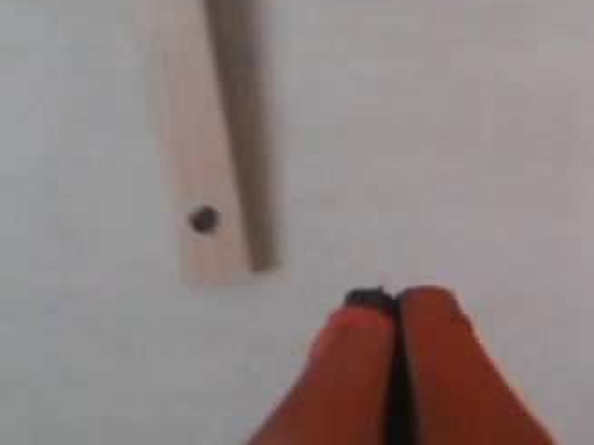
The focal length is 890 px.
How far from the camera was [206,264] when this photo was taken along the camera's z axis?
23.4cm

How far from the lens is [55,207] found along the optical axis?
24.3 cm

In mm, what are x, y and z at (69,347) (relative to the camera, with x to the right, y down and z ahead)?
(-59, 32, 252)

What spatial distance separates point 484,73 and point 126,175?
96 millimetres

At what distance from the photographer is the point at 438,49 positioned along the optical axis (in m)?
0.220

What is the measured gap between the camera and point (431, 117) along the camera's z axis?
224 mm

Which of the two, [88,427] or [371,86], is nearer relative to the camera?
[371,86]

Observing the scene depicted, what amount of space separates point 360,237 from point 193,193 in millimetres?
44

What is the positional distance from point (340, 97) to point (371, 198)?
28mm

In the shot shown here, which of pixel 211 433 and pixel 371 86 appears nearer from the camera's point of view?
pixel 371 86

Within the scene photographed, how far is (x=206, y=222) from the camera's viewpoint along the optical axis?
0.229m

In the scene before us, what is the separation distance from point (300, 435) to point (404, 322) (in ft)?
0.084

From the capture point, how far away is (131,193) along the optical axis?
0.239 metres

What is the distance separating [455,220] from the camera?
9.06 inches

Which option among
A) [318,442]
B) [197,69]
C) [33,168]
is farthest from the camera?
[33,168]

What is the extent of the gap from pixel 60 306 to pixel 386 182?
92 mm

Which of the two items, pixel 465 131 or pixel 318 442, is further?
pixel 465 131

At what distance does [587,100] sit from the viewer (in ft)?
0.715

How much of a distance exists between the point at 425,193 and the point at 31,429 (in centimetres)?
12.3

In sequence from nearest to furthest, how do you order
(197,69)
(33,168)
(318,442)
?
1. (318,442)
2. (197,69)
3. (33,168)

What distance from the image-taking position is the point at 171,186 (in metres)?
0.229

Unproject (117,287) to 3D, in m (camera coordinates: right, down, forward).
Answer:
(-0.046, 0.016, 0.246)

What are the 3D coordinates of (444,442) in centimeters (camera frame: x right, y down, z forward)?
(1.3, 1.9, 8.2)
